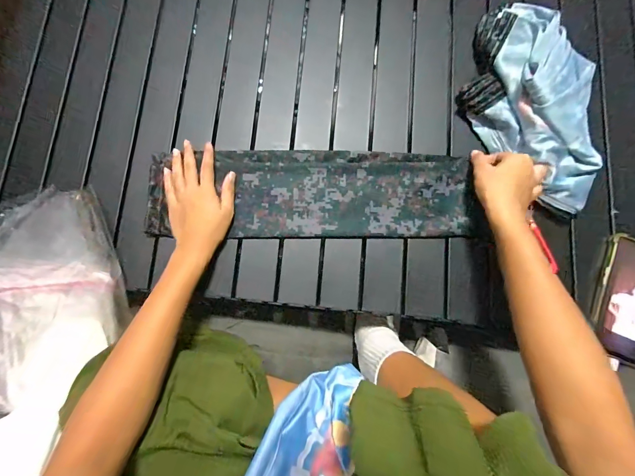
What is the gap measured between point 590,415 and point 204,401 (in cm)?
36.7

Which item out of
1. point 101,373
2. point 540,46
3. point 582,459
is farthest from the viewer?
point 540,46

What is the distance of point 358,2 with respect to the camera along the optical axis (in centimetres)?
50.0

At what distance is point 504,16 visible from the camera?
46.6 centimetres

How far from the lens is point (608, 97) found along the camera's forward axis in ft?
1.649

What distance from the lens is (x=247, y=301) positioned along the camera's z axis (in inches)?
17.43

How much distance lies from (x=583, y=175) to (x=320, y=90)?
1.300 feet

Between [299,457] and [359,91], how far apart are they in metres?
0.518

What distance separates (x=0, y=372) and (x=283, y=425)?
0.398 meters

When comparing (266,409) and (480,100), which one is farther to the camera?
(480,100)

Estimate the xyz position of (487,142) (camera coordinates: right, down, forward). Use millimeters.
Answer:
(250, -143, 476)

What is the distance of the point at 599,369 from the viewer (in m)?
0.298

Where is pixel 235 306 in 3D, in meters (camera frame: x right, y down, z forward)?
(-0.116, 0.095, 0.438)

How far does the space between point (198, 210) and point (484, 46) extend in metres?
0.478

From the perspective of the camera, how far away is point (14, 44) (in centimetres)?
44.1

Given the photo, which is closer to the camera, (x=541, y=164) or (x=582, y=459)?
(x=582, y=459)

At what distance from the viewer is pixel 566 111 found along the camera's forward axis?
43.4 centimetres

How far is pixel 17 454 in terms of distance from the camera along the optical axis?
1.226 ft

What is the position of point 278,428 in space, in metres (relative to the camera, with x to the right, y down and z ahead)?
(-0.050, 0.234, 0.397)

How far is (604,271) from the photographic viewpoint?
46.7 centimetres

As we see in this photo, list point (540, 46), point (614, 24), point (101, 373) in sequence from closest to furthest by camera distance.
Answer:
point (101, 373)
point (540, 46)
point (614, 24)

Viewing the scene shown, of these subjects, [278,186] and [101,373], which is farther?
[278,186]

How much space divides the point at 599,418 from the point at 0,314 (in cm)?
67.2
